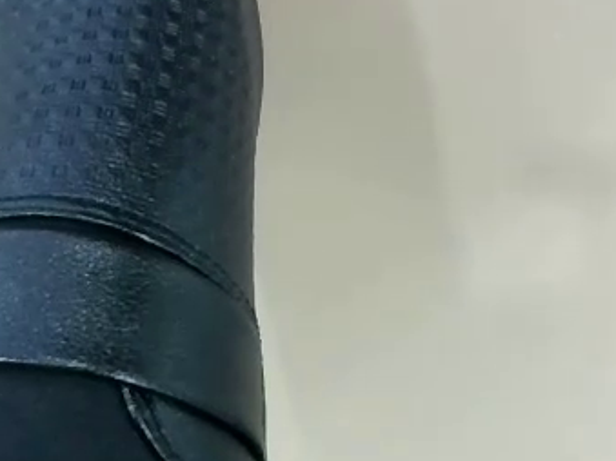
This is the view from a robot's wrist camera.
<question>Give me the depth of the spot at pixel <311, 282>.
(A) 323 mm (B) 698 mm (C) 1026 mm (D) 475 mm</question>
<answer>A</answer>
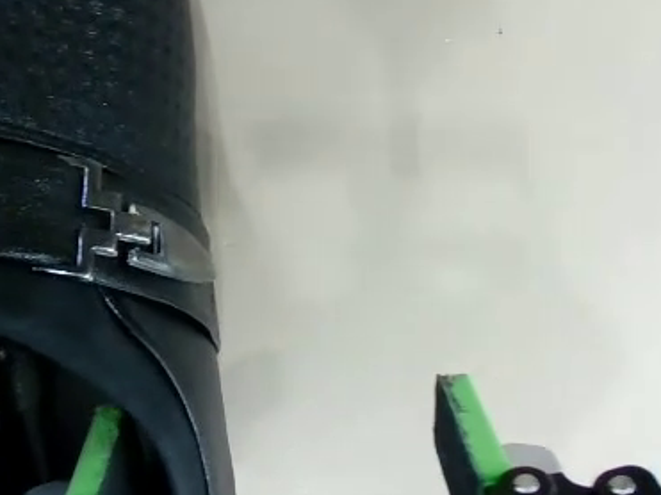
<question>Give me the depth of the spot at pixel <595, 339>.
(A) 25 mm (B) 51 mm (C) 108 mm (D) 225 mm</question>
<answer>D</answer>
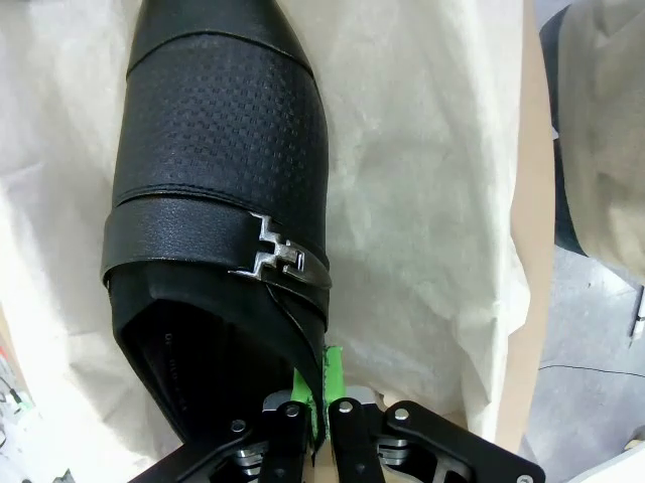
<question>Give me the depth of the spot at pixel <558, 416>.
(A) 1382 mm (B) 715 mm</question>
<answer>A</answer>
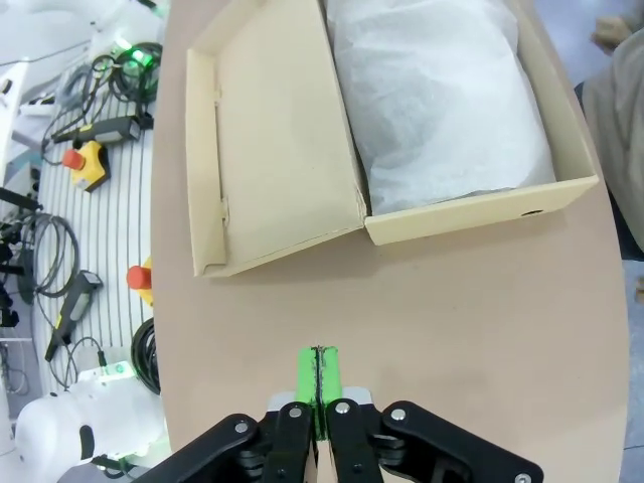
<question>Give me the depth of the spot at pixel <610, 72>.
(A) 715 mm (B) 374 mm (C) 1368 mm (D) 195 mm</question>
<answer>B</answer>
